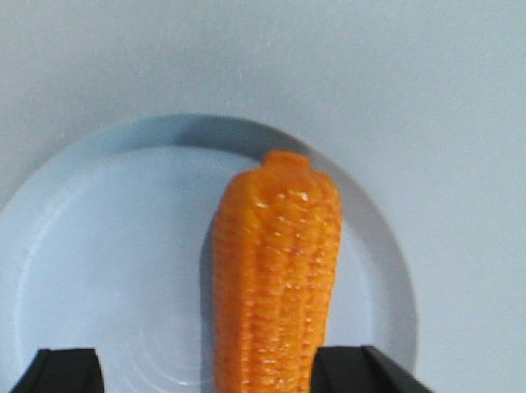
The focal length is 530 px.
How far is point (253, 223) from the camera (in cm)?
18.4
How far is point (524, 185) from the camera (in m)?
0.22
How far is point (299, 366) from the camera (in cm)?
19.8
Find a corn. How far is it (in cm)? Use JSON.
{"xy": [278, 219], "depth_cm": 18.3}
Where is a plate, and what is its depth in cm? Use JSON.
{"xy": [94, 260], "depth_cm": 23.2}
